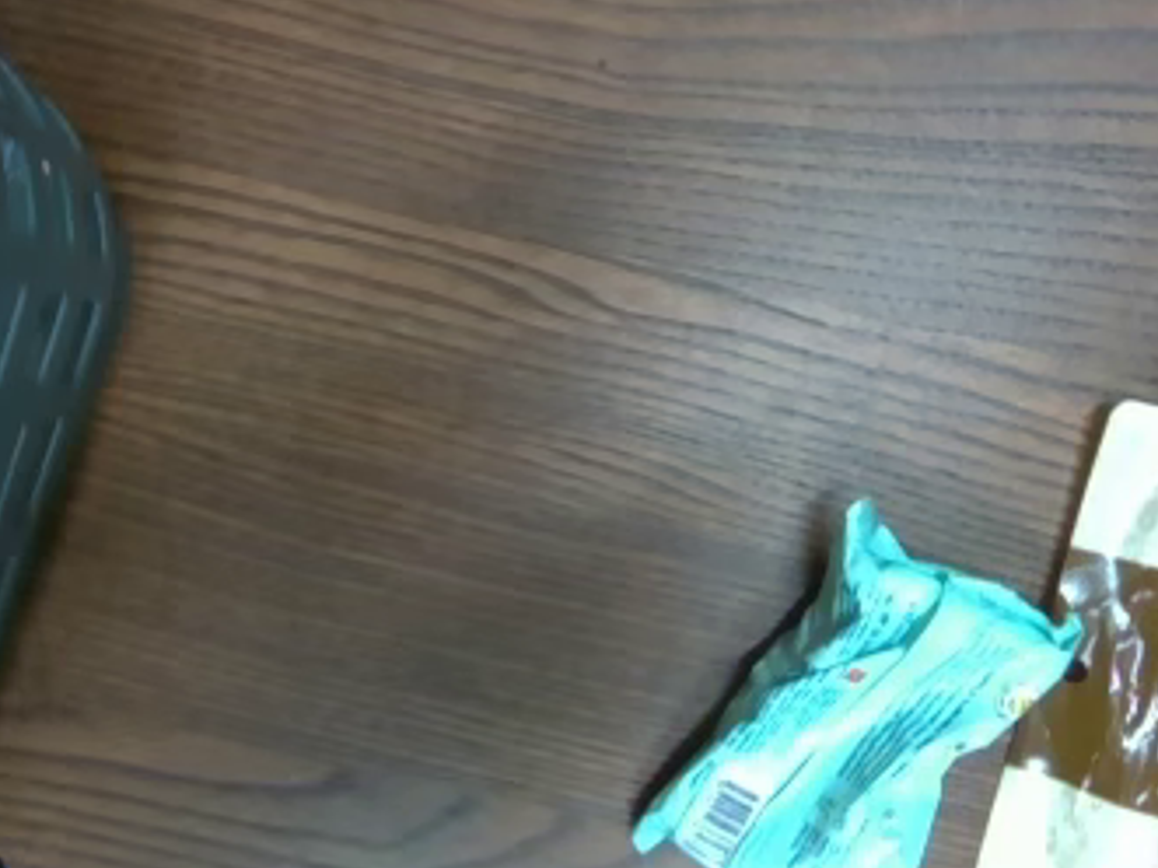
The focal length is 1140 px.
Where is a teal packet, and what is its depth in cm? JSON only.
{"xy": [925, 656], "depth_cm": 30.7}
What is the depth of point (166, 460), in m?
0.330
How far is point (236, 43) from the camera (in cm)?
31.7
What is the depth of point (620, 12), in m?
0.317
